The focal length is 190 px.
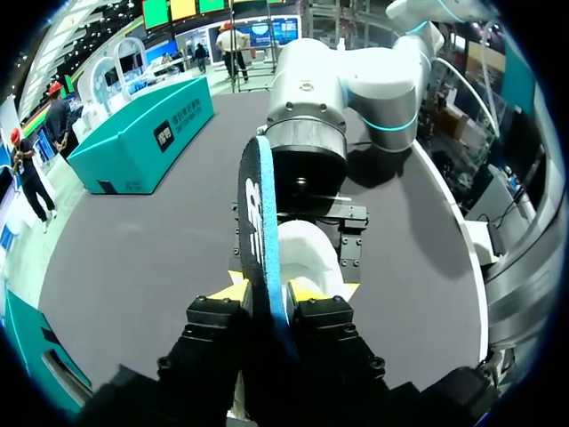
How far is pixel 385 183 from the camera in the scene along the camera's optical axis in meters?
0.307

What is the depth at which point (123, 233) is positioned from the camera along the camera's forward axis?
0.837 ft

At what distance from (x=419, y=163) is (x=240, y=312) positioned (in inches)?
19.12

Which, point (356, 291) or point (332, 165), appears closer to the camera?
point (332, 165)

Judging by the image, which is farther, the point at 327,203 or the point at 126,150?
the point at 126,150

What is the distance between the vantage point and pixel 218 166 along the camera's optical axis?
34.8cm

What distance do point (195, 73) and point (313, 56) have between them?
6.324 metres

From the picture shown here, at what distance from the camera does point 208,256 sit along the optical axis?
232 millimetres

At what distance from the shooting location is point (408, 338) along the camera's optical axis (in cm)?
14.8

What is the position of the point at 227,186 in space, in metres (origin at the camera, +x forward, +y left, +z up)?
(0.312, 0.088, 0.046)

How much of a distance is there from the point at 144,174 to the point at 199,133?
22.1 centimetres

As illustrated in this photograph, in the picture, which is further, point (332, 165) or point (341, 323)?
point (332, 165)

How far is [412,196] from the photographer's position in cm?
28.7

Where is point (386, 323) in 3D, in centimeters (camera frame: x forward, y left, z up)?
(16.6, -12.6, -12.9)

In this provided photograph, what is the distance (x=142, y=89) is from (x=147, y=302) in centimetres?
622.1

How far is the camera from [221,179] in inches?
12.78

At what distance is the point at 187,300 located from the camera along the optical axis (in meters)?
0.194
